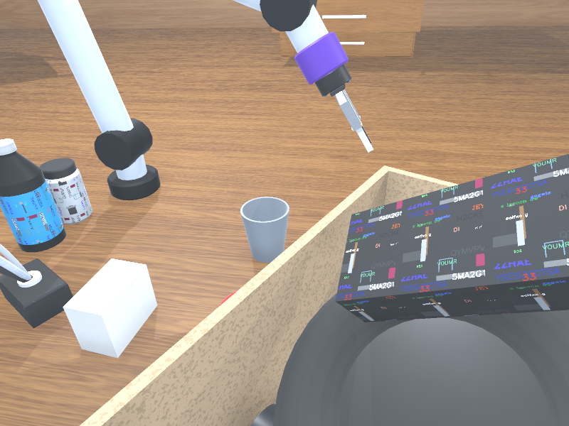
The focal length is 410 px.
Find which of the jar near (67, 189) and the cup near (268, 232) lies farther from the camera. the jar
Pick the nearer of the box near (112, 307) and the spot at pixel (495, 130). the box near (112, 307)
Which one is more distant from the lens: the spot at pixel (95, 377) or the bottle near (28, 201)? the bottle near (28, 201)
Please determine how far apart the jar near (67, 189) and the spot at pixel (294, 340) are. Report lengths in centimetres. 48.8 cm
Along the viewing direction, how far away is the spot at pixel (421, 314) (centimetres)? 30.9 cm
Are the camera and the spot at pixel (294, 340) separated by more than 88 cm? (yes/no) no
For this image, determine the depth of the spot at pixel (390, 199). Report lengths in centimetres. 49.0 cm
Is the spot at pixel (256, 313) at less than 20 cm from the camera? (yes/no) no
